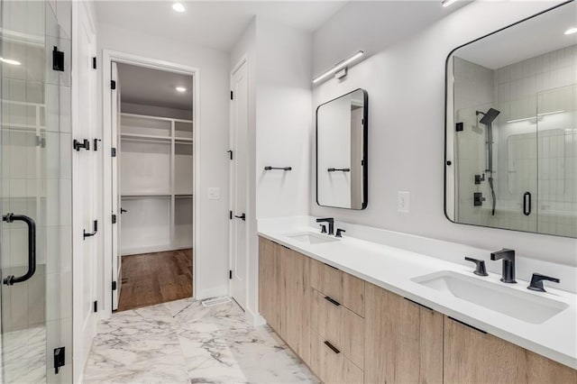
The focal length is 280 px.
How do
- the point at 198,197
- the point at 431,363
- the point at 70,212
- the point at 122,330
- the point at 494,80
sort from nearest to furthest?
the point at 431,363, the point at 494,80, the point at 70,212, the point at 122,330, the point at 198,197

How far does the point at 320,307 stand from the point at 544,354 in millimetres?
1074

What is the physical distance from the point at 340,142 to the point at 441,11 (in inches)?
42.4

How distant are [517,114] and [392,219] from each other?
2.92 ft

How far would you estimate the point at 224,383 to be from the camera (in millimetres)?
1766

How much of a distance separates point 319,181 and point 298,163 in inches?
10.6

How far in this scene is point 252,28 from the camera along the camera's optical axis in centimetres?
252

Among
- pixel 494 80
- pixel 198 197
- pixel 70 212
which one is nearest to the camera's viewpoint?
pixel 494 80

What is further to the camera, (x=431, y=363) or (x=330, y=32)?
(x=330, y=32)

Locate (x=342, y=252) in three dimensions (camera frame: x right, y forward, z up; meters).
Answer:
(0.33, 1.71, -0.37)

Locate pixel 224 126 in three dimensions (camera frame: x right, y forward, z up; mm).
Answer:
(-719, 3141, 729)

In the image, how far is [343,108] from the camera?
2.30 m

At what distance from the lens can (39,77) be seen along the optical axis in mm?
1450

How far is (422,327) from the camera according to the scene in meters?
1.06

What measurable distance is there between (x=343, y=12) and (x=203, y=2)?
3.71 ft

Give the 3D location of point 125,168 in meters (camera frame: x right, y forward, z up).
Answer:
(-2.70, 4.67, 0.40)

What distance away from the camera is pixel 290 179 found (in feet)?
8.68

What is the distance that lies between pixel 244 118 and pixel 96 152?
1.32 metres

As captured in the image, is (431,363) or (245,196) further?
(245,196)

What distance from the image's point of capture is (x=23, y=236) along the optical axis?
1332 mm

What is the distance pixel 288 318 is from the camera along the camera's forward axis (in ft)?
6.61

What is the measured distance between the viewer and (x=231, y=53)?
312cm

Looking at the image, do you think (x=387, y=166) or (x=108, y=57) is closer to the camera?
(x=387, y=166)
